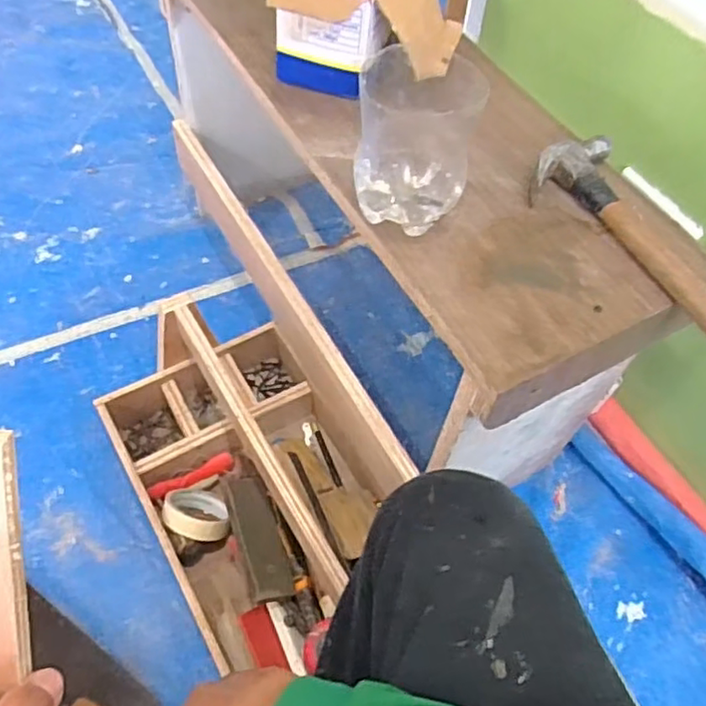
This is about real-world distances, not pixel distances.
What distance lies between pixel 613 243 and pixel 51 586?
0.737 metres

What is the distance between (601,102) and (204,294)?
627 mm

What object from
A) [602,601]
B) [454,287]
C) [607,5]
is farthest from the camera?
[602,601]

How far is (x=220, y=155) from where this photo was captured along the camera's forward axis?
1076 mm

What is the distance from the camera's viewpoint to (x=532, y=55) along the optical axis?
2.716 ft

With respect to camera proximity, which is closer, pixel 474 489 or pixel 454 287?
pixel 474 489

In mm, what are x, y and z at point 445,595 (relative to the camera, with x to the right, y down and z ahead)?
(62, 161, 439)

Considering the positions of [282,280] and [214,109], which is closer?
[282,280]

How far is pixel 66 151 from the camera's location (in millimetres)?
1208

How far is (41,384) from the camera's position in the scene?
932mm

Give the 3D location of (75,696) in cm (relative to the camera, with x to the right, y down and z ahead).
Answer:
(-30.5, 37.7, 72.6)

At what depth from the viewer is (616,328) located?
0.527 meters

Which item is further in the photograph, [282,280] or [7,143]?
[7,143]

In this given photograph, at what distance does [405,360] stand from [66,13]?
1.092 metres

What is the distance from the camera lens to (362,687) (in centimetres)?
41.4

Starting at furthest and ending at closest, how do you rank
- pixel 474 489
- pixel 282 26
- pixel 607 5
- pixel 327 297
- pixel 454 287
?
pixel 327 297, pixel 607 5, pixel 282 26, pixel 454 287, pixel 474 489

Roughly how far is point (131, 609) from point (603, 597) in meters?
0.584

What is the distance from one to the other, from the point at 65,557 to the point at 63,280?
44.4 centimetres

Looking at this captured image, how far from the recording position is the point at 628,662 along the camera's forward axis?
791mm

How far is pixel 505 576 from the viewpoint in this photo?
0.439 metres

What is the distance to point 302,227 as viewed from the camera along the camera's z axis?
1.145 m

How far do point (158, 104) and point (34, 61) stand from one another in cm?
28.5

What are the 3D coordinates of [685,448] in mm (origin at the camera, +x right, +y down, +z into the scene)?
(444, 128, 885)
